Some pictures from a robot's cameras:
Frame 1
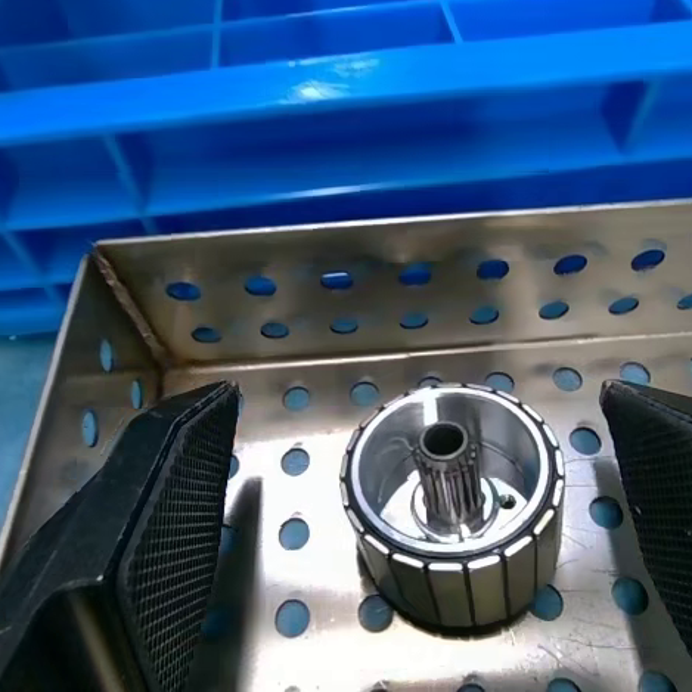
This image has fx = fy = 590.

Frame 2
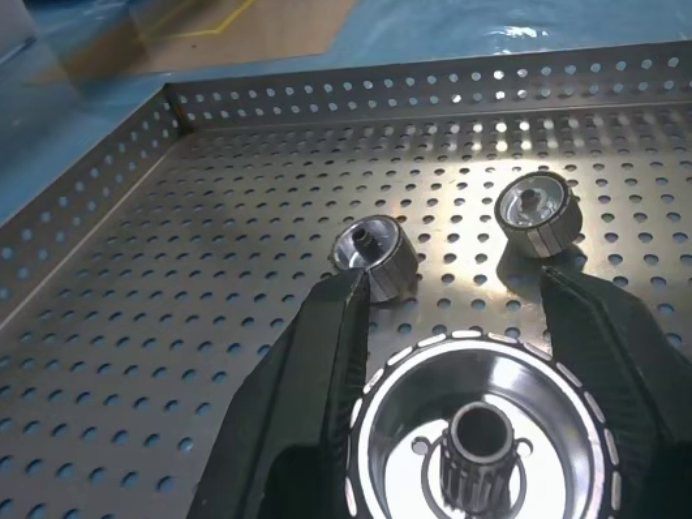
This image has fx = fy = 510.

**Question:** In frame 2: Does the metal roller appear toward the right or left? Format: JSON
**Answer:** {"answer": "right"}

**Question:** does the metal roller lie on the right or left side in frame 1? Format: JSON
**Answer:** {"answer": "right"}

